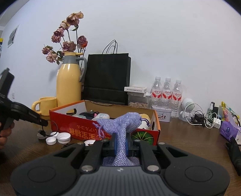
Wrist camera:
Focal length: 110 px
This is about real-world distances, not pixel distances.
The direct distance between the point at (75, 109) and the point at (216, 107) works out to 80.3 centimeters.
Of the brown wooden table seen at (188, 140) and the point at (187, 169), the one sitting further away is the brown wooden table seen at (188, 140).
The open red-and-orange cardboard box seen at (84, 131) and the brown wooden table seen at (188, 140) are 34.8 centimeters apart.
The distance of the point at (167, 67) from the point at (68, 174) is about 69.2 centimeters.
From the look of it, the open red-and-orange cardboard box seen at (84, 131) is 28.0 centimeters from the camera.
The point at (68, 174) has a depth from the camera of 4.6 centimeters.
